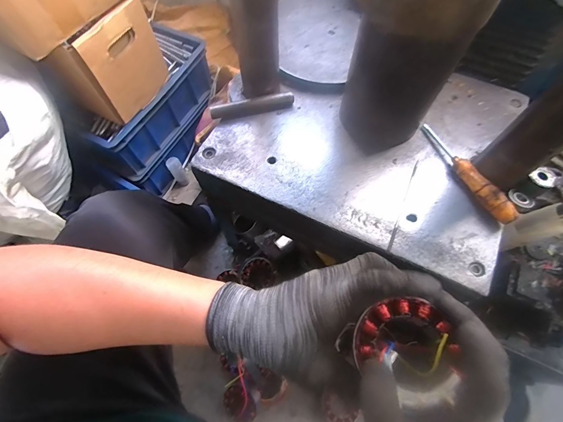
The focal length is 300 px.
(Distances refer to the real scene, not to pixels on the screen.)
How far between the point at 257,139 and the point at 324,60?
0.19m

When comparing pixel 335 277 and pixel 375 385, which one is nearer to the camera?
pixel 375 385

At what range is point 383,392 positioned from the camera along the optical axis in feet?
0.68

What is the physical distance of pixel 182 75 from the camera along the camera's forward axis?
2.542ft

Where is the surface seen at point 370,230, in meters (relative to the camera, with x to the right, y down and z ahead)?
(0.125, 0.028, 0.418)

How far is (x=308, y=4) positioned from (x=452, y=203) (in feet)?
1.52

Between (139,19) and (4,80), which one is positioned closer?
(4,80)

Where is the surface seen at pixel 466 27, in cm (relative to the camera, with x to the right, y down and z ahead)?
(18.3, -18.2, 29.4)

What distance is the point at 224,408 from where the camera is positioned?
2.278 ft

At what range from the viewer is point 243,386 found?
2.114 ft

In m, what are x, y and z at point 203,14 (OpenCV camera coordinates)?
(-0.251, -0.631, 0.951)

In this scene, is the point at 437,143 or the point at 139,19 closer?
the point at 437,143

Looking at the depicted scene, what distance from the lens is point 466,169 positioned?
0.43 m

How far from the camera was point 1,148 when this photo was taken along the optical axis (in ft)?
1.51

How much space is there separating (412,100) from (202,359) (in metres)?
0.73

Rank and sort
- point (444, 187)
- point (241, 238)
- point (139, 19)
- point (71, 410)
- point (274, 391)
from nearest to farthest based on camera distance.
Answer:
1. point (71, 410)
2. point (444, 187)
3. point (139, 19)
4. point (274, 391)
5. point (241, 238)

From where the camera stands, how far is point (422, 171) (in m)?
0.45

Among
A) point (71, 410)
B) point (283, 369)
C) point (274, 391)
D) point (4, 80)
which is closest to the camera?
point (283, 369)

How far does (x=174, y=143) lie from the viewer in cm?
86.6

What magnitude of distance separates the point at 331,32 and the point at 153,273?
1.698 ft

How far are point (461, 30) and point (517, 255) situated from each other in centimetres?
37.8

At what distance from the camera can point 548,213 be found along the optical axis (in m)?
0.43

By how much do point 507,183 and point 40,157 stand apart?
0.77 metres
